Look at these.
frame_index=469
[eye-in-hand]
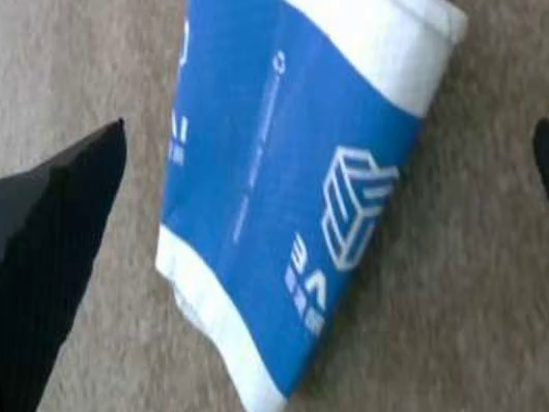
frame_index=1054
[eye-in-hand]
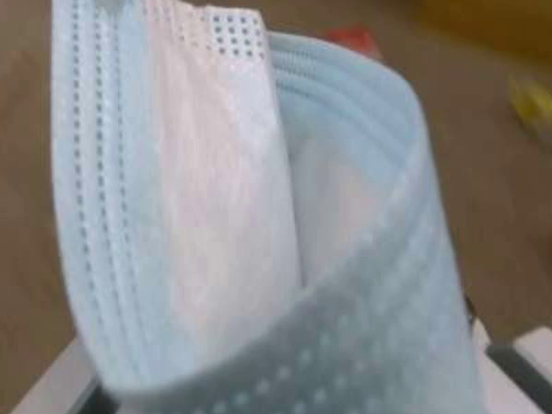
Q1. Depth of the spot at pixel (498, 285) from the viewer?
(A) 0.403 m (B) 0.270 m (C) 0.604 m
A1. (C)

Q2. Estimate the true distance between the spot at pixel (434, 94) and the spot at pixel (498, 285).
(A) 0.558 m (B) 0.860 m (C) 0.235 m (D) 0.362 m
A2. (D)

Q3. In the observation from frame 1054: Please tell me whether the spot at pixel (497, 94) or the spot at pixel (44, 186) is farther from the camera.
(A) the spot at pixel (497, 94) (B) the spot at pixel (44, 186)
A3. (A)

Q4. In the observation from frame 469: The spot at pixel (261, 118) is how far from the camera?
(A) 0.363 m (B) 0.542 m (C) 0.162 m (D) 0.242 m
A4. (C)

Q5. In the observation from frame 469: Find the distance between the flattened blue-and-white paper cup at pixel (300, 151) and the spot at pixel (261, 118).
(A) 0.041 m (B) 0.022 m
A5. (B)

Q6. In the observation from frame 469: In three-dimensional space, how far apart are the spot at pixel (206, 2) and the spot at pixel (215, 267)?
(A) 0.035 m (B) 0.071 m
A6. (B)

